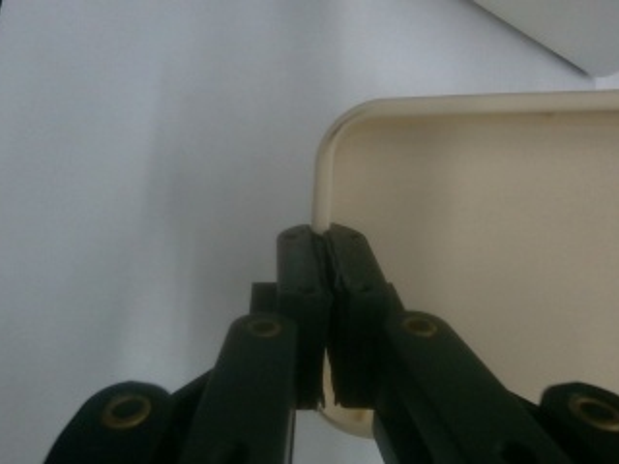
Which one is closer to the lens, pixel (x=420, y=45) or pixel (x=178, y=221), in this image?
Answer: Pixel (x=178, y=221).
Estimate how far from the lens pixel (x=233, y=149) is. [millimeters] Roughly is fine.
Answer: ~170 millimetres.
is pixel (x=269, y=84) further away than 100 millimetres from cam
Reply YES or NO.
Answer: YES.
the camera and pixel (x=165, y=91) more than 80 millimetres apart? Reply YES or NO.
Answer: YES.
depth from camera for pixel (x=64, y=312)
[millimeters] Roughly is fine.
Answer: ~130 millimetres.
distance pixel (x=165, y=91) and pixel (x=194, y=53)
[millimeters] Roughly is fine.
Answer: ~22 millimetres.
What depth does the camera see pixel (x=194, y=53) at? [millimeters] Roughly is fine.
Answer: ~167 millimetres.
